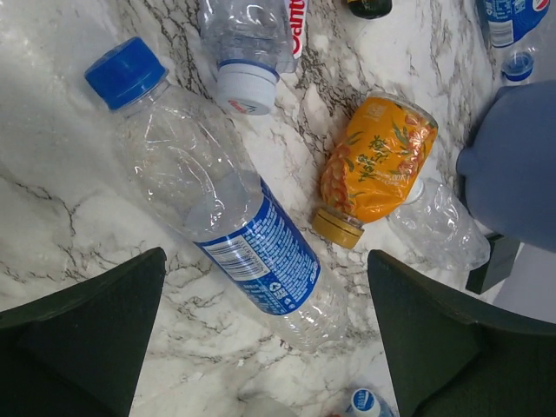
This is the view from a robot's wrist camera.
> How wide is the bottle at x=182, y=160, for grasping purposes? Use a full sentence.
A gripper closing on the bottle at x=182, y=160 needs an opening of about 5.1 cm.
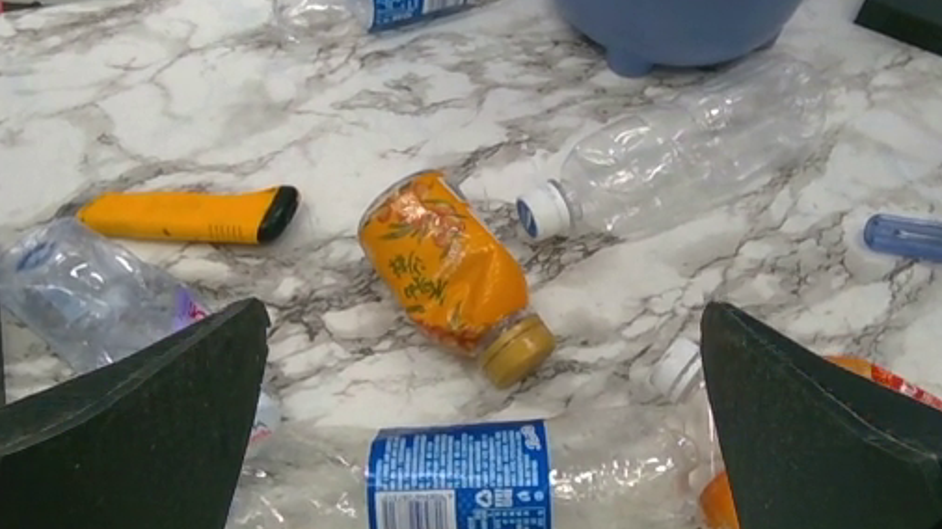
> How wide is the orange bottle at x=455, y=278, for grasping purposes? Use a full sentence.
A gripper closing on the orange bottle at x=455, y=278 needs an opening of about 6.1 cm.
